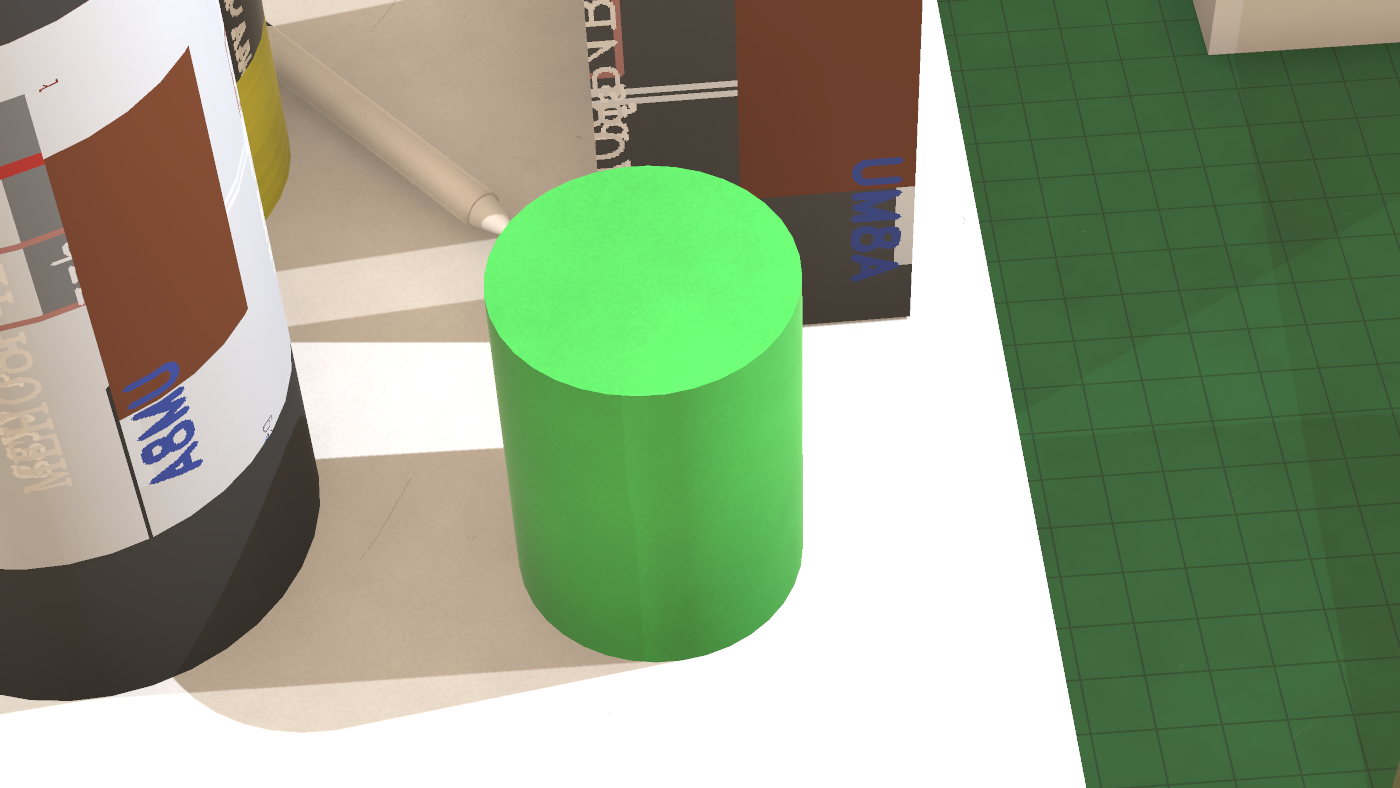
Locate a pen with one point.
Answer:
(386, 136)

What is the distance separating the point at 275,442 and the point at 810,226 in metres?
0.116

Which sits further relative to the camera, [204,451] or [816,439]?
[816,439]

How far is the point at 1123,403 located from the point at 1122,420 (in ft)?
0.043

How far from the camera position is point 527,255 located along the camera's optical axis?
1.556ft

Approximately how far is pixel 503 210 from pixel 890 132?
97 millimetres

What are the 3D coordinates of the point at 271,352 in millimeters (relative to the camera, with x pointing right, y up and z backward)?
(-77, 7, -489)

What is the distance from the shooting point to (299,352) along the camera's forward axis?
0.563 m

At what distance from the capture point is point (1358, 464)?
5.009 ft

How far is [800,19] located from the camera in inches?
19.72

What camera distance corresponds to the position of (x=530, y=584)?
514mm

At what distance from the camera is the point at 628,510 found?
47.5 cm

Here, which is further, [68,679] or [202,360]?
[68,679]

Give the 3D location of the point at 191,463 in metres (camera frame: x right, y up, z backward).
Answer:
(-0.089, -0.012, -0.476)

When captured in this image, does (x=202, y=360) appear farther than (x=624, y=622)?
No

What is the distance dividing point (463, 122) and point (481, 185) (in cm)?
3.0

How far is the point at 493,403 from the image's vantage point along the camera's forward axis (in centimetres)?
55.2

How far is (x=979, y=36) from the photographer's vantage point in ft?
5.821
